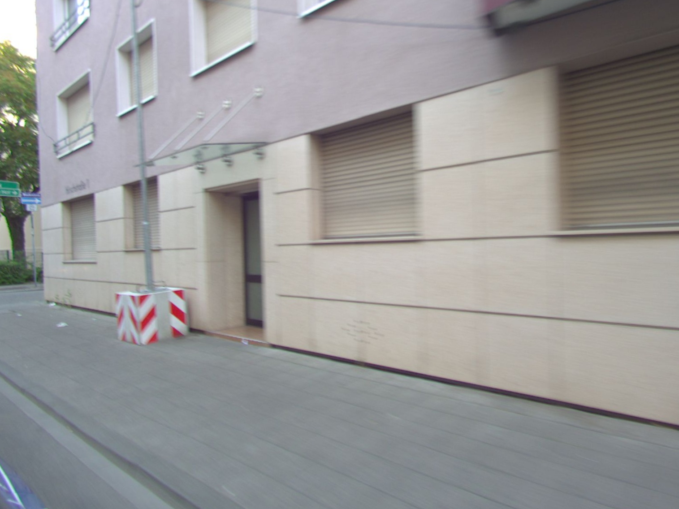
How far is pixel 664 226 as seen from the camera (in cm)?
307

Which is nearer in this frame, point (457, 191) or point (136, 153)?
point (457, 191)

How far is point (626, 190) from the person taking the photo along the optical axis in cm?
346

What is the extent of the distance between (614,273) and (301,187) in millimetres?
3621

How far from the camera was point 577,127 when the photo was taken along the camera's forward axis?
12.1 feet

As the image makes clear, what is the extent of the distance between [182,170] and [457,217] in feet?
17.5

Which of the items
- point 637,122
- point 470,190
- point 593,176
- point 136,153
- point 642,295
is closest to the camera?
point 642,295

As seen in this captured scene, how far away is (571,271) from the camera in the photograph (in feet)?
11.4

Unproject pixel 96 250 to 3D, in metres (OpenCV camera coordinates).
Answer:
(-5.98, -0.09, 11.28)

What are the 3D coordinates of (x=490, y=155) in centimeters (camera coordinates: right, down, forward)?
(135, -86, 392)

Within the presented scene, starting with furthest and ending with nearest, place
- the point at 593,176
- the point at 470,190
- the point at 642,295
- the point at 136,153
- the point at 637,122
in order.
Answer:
the point at 136,153
the point at 470,190
the point at 593,176
the point at 637,122
the point at 642,295

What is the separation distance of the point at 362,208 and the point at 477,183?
1.60 meters

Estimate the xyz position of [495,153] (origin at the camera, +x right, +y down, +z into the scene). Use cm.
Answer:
(138, -87, 388)

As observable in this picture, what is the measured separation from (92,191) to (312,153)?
7.41 m

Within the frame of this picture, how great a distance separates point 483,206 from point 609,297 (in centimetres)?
125

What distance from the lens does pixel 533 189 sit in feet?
12.0

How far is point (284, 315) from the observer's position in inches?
327

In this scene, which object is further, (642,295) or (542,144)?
(542,144)

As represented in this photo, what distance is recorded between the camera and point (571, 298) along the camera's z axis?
11.5 ft

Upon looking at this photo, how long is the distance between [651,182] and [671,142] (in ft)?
1.00

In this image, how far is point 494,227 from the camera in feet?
12.8

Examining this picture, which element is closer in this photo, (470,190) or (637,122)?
(637,122)

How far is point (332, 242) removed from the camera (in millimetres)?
5309
